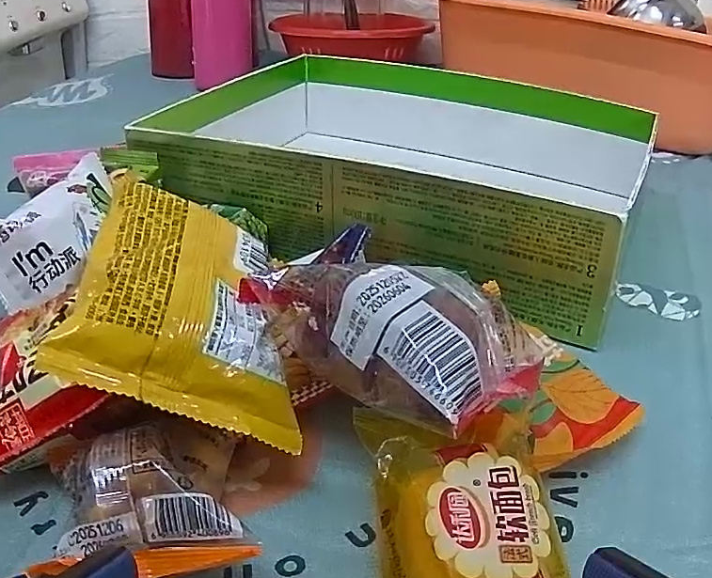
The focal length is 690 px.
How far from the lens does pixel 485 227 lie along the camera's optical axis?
12.06 inches

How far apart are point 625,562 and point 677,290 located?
28.9cm

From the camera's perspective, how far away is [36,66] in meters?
0.893

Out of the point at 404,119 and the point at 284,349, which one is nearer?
the point at 284,349

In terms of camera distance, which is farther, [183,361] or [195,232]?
[195,232]

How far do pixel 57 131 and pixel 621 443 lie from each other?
0.575 meters

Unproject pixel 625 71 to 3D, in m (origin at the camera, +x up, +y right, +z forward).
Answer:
(0.186, 0.222, 0.537)

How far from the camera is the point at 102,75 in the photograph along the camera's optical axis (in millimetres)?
830

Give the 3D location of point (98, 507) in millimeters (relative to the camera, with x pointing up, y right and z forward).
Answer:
(-58, -71, 175)

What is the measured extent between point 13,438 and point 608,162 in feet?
1.329

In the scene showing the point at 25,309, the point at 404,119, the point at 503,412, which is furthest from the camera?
the point at 404,119

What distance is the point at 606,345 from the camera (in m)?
0.316

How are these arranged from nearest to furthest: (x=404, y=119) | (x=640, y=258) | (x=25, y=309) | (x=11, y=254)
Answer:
(x=25, y=309), (x=11, y=254), (x=640, y=258), (x=404, y=119)

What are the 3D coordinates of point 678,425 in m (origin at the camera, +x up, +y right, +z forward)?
(-0.054, 0.134, 0.265)

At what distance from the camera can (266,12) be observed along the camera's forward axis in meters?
0.854

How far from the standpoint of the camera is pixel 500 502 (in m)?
0.174

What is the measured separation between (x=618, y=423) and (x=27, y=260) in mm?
266

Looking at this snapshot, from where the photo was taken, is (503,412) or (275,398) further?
(275,398)

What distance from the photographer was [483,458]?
186 millimetres

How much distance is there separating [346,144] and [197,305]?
0.350 metres

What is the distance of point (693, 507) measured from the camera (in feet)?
0.738

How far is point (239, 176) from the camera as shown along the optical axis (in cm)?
35.6
